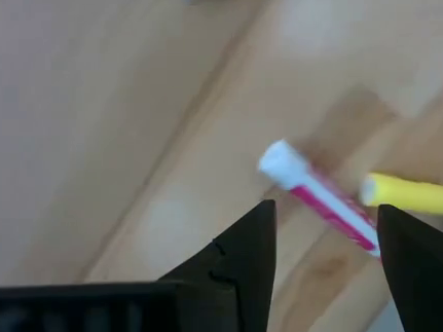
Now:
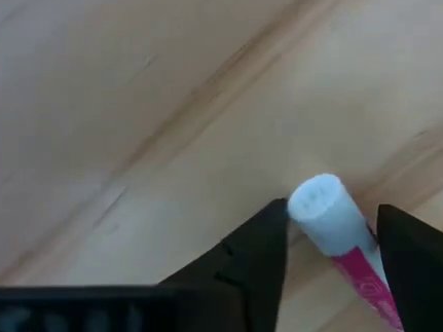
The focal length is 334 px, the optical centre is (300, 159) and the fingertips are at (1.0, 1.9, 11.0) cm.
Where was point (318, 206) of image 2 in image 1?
[279, 162]
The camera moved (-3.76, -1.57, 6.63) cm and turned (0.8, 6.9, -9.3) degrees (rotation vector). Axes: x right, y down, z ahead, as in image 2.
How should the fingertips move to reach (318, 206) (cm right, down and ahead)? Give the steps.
Same point in image 1: (279, 162)
Lens distortion: small
Corrected for the turn = (279, 162) rotated by (-0.8, -6.9, 9.3) degrees = (238, 160)
Shift in x = 238 - 318 = -80 px
Pixels from centre = 238 - 300 = -62 px
Depth = (focal length * move right - pixels from centre * move ahead) / shift = (334 * (-3.76) - (-62) * 6.63) / (-80) = (-1255.84 - (-411.06)) / (-80) = -844.78 / (-80) = 10.6 cm
Right of the camera = (x - centre x) * depth / focal length = (318 - 300) * 10.6 / 334 = 0.6 cm
Down from the camera = (y - centre y) * depth / focal length = (206 - 159) * 10.6 / 334 = 1.5 cm
From the fingertips = (right, down, depth) - fingertips = (0.6, 1.5, 10.6) - (1.0, 1.9, 11.0) = (-0.4, -0.4, -0.4) cm
Would the fingertips close on that exact spot? yes
